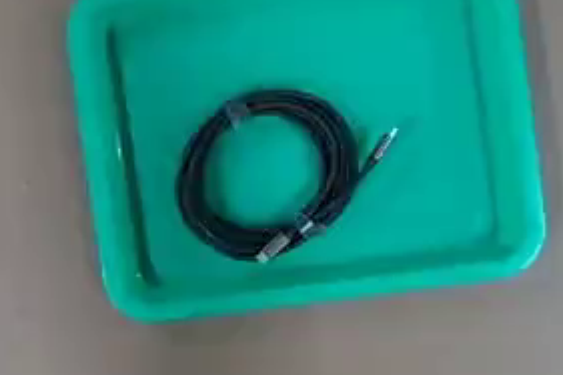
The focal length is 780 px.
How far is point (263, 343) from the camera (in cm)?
62.2
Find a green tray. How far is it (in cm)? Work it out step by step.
Location: (391, 23)
Endpoints: (84, 152), (527, 92)
Apparent size = sqrt((527 - 84)^2 + (152 - 92)^2) = 447 px
Actual size: about 33.4 cm
Distance from the camera = focal length * actual size / apparent size = 780 * 33.4 / 447 = 58.3 cm
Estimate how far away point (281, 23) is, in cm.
60.6
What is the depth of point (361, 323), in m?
0.61
